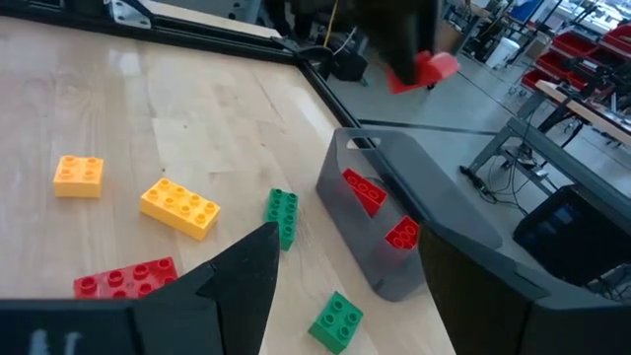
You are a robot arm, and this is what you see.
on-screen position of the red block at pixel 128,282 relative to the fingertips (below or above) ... Below.
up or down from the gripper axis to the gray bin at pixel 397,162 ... Down.
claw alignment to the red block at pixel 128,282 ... Left 14.5 cm; down 9.3 cm.
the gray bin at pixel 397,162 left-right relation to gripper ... Right.
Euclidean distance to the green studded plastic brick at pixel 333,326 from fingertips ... 18.5 cm.
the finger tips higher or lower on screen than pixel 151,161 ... Lower.
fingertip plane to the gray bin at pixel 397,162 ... 33.0 cm.
